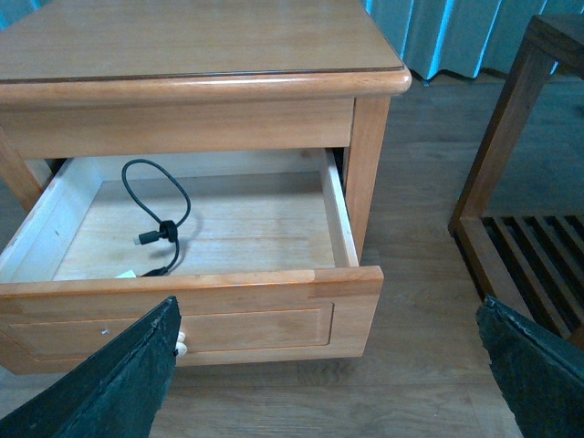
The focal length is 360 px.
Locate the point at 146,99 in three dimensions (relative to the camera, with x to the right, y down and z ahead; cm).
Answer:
(-14.1, -12.0, 34.8)

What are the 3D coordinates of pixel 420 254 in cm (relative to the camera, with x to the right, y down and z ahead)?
(28.5, 6.8, 81.0)

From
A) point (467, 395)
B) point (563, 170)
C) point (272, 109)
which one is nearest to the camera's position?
point (272, 109)

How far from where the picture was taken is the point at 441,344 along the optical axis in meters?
0.660

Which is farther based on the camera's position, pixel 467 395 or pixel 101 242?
pixel 467 395

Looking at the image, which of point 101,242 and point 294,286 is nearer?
point 294,286

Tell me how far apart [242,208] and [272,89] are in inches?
7.55

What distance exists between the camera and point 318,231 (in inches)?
18.37

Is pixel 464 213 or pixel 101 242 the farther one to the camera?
pixel 464 213

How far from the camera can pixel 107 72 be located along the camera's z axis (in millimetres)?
350

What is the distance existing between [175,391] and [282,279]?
0.442 meters

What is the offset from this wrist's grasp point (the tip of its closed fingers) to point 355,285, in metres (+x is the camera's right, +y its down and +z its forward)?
(0.043, 0.027, 0.192)

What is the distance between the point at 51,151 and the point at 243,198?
0.762ft

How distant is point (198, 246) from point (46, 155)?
0.645 feet

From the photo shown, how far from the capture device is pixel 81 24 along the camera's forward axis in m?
0.461

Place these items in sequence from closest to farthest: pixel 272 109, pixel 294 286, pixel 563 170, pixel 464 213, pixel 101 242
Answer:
pixel 294 286
pixel 272 109
pixel 101 242
pixel 464 213
pixel 563 170

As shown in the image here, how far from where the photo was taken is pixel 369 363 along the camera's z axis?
0.638m

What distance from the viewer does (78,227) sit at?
48.0cm

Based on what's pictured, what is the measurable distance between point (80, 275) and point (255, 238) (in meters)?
0.210

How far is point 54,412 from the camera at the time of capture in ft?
0.201

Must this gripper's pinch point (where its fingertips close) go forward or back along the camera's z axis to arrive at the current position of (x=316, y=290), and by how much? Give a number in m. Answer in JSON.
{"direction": "forward", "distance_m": 0.194}

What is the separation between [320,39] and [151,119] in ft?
0.675

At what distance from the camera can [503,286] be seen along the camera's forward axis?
0.675 metres

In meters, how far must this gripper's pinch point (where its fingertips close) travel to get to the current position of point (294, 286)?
0.191

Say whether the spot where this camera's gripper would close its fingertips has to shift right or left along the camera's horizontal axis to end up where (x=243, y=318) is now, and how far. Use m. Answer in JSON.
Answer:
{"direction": "left", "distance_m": 0.051}

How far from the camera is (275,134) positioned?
1.301ft

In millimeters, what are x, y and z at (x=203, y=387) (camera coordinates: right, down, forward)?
(-152, 278, 612)
